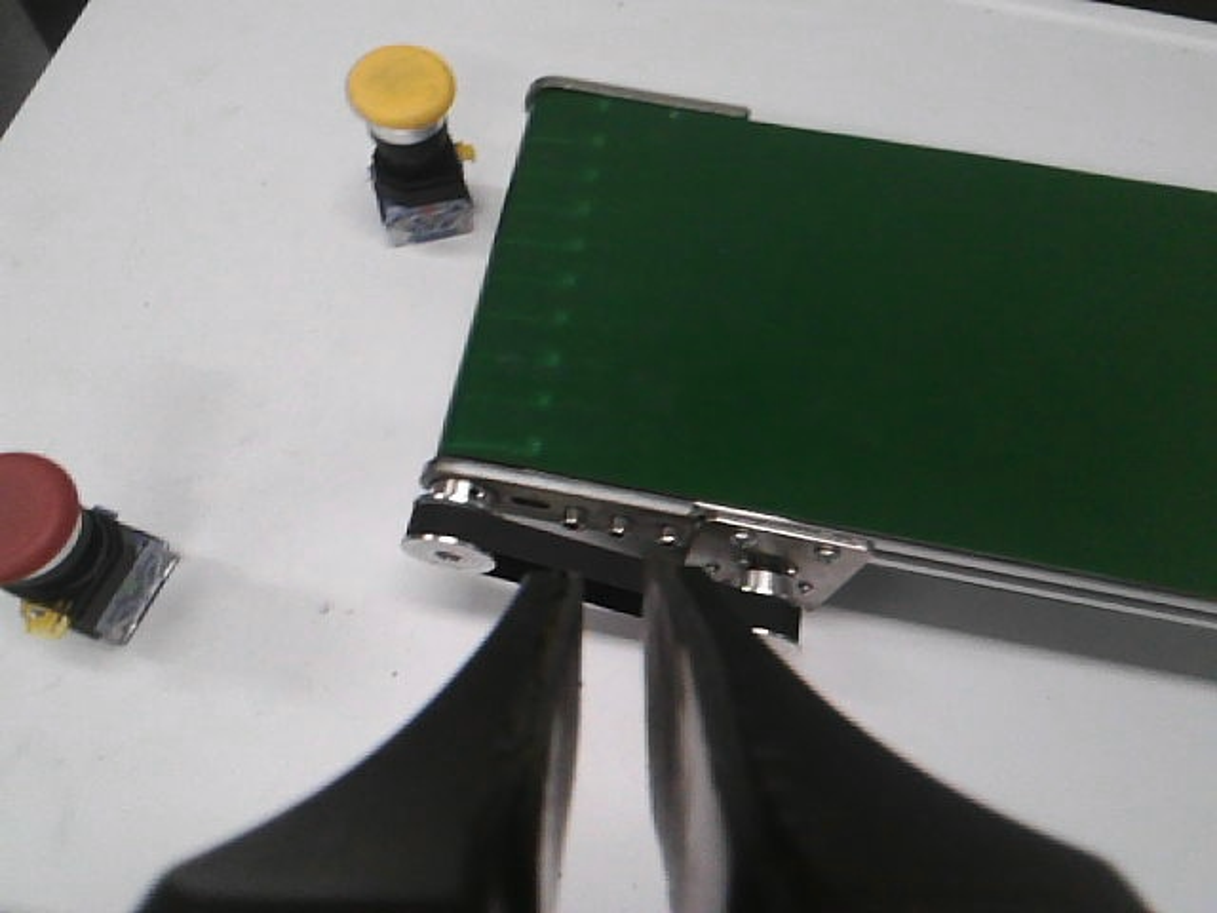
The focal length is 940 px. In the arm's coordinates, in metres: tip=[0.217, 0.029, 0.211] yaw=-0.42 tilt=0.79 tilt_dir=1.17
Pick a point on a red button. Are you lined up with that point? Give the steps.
Red button: at (40, 503)
Where the gripper would land, going straight down: (592, 790)
Offset right in the image ≈ -0.153 m
Offset up in the image ≈ 0.064 m
Image right, in the arm's axes = (cos(yaw), sin(yaw)) = (cos(-0.42), sin(-0.42)) = (0.913, -0.408)
Image up, in the arm's axes = (-sin(yaw), cos(yaw)) = (0.408, 0.913)
Move = offset right × image right + offset up × image up = -0.153 × (0.913, -0.408) + 0.064 × (0.408, 0.913) = (-0.114, 0.121) m
Goal = tip + move = (0.217, 0.029) + (-0.114, 0.121) = (0.103, 0.150) m
Distance to move = √((-0.114)² + 0.121²) = 0.166 m
Lined up (within 0.02 m)? 0.166 ≥ 0.02, so no
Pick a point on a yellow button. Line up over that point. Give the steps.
Yellow button: at (400, 86)
Where the gripper would land, going straight down: (592, 790)
Offset right in the image ≈ -0.074 m
Offset up in the image ≈ 0.223 m
Image right, in the arm's axes = (cos(yaw), sin(yaw)) = (cos(-0.42), sin(-0.42)) = (0.913, -0.408)
Image up, in the arm's axes = (-sin(yaw), cos(yaw)) = (0.408, 0.913)
Move = offset right × image right + offset up × image up = -0.074 × (0.913, -0.408) + 0.223 × (0.408, 0.913) = (0.023, 0.234) m
Goal = tip + move = (0.217, 0.029) + (0.023, 0.234) = (0.240, 0.263) m
Distance to move = √(0.023² + 0.234²) = 0.235 m
Lined up before moving (within 0.02 m)? 0.235 ≥ 0.02, so no
